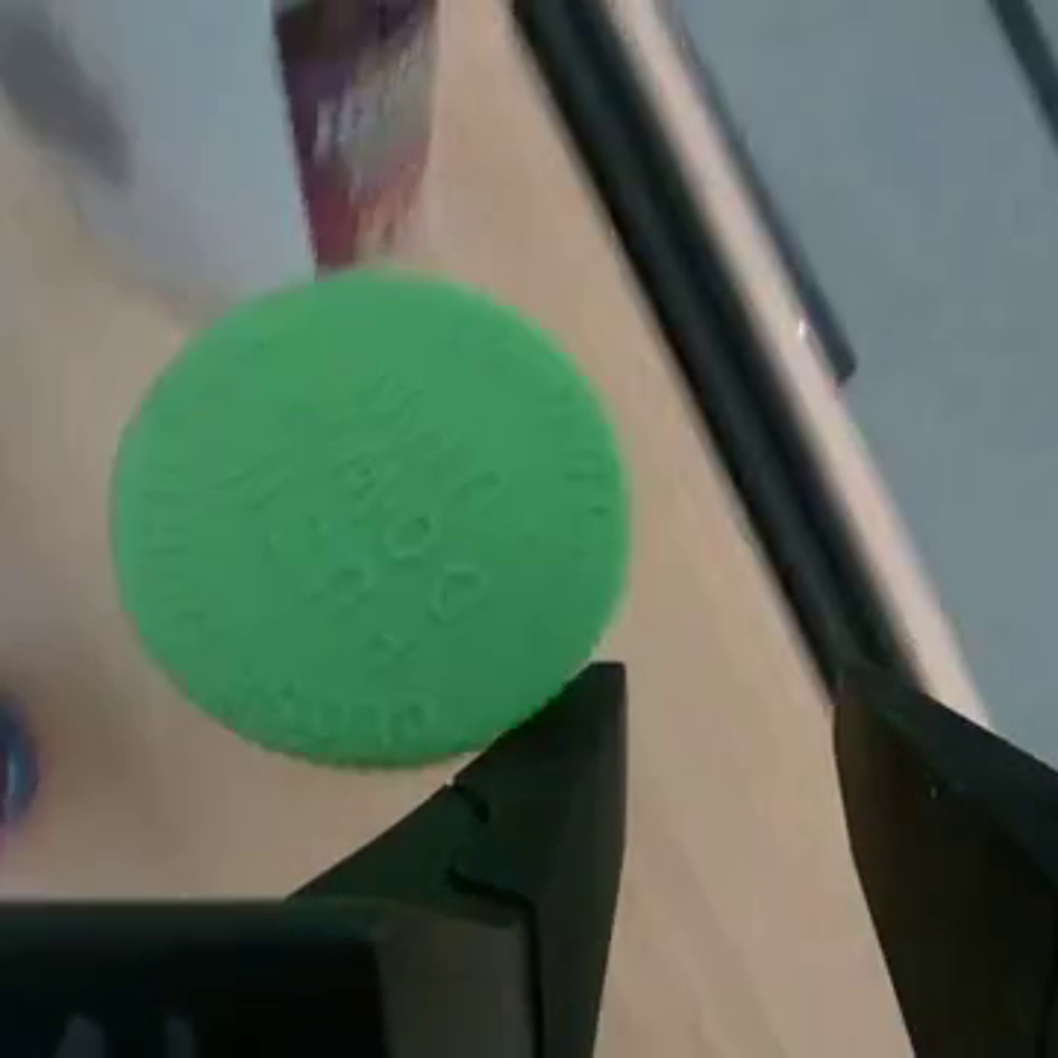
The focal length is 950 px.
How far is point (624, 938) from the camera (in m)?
0.17
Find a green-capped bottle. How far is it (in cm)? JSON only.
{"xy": [371, 521], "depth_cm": 8.2}
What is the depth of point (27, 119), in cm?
11.9
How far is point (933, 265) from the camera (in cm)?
121.1
